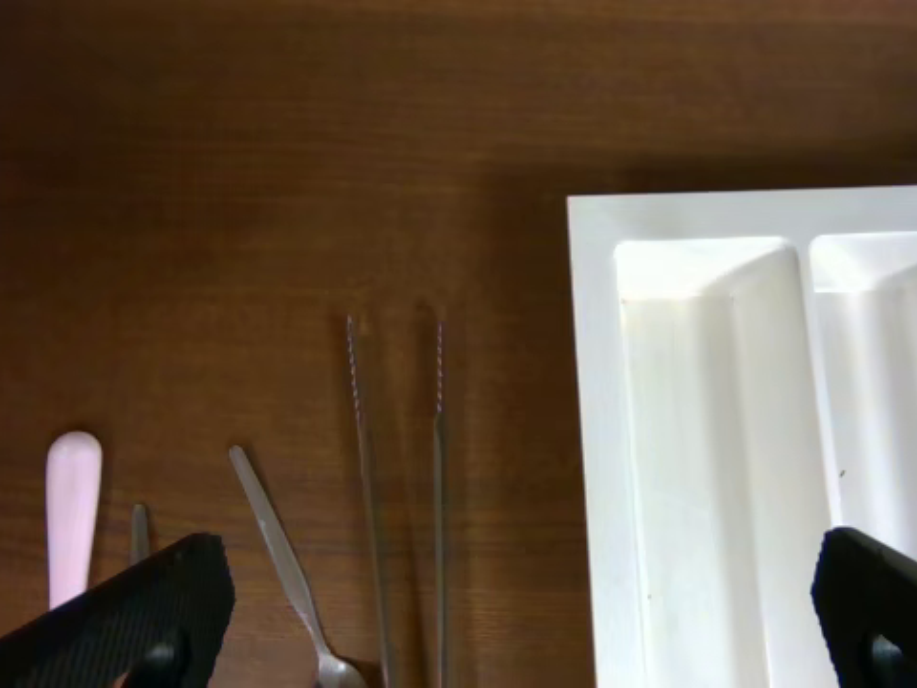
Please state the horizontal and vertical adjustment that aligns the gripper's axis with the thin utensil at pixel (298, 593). You'd move 98 mm to the left and 140 mm down.
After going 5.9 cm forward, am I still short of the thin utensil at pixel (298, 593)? yes
